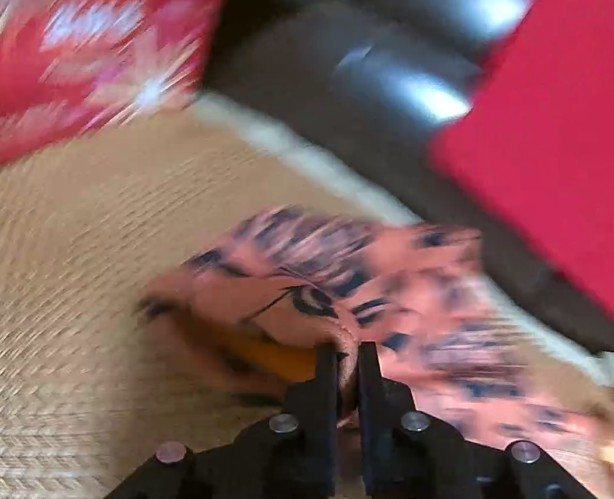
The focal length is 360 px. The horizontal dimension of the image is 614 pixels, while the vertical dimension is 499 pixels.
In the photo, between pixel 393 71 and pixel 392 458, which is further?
pixel 393 71

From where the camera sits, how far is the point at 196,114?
1.185 ft

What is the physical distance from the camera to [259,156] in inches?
13.96

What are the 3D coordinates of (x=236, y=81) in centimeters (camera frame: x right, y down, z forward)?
(-9.2, -21.1, 41.6)

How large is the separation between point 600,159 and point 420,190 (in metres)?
0.241

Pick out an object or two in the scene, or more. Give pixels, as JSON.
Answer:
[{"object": "woven tan mat", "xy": [21, 325]}, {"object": "red snack bag", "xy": [50, 40]}]

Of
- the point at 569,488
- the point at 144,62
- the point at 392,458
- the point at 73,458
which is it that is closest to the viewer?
the point at 569,488

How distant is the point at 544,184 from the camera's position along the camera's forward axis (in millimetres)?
353

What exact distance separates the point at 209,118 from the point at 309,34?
0.160 meters

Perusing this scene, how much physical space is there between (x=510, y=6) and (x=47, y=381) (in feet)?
1.860

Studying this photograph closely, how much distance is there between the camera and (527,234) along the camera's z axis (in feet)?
1.241

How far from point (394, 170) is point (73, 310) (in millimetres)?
360

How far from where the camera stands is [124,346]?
6.34 inches

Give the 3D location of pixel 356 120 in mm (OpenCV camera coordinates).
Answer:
(56, -152, 403)

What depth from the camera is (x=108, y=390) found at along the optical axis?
142mm

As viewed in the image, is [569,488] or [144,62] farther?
[144,62]

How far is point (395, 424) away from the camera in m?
0.080

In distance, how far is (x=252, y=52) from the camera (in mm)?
397
